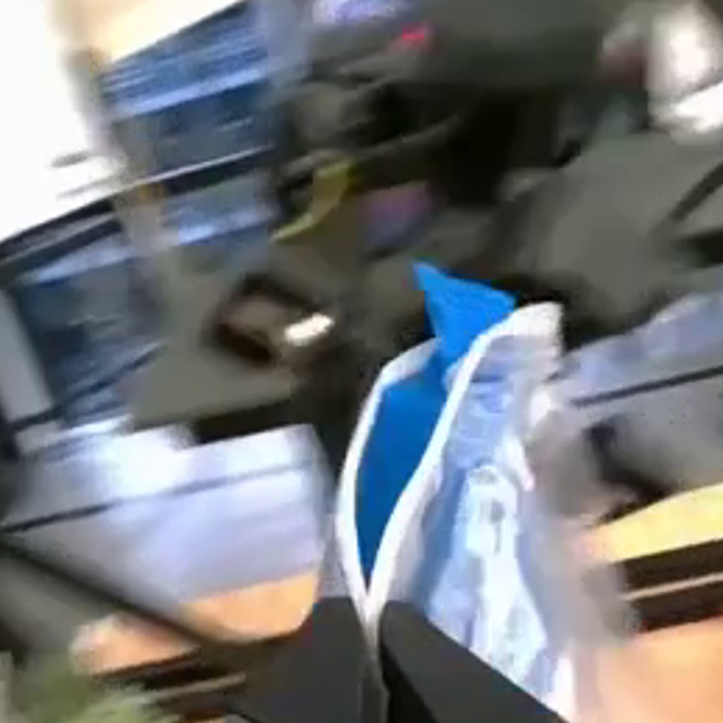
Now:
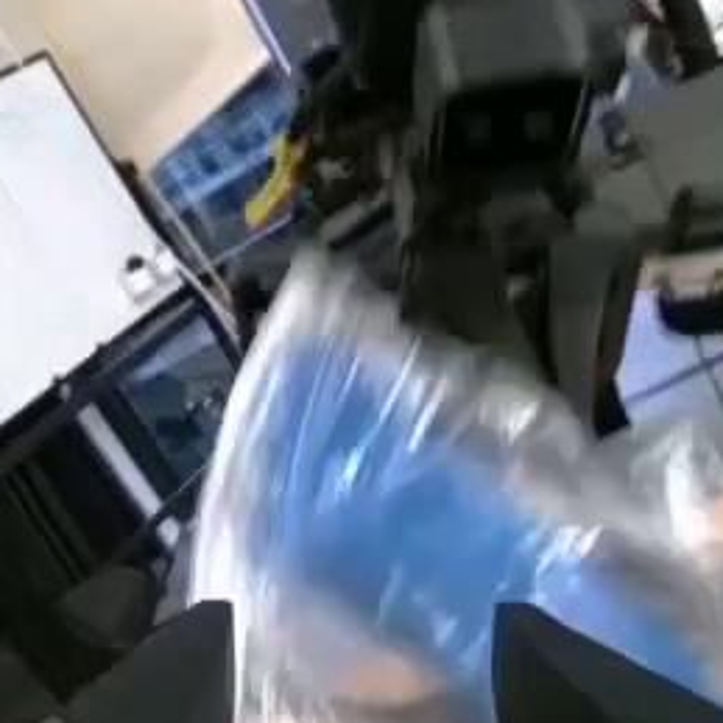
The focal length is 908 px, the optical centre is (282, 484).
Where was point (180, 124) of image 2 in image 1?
[146, 30]
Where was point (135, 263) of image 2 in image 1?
[65, 161]
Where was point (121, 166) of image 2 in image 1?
[75, 55]
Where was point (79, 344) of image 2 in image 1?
out of view
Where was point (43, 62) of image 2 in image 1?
out of view
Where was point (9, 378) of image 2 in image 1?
out of view
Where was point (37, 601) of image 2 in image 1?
out of view
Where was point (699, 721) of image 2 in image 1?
on the gripper
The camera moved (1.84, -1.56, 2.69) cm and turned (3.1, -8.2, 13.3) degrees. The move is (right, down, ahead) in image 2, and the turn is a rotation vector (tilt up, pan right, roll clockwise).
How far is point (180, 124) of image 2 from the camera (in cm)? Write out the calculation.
In image 1: (146, 30)
Lens distortion: small
Corrected for the turn = (146, 30) rotated by (-3.1, 8.2, -13.3) degrees = (187, 124)
Disparity in x = 187 - 180 = 7 px, too small to triangulate
Depth ~ 341.0 cm
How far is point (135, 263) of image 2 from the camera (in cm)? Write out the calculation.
In image 1: (65, 161)
Lens distortion: small
Corrected for the turn = (65, 161) rotated by (-3.1, 8.2, -13.3) degrees = (141, 264)
Disparity in x = 141 - 135 = 6 px, too small to triangulate
Depth ~ 331.7 cm
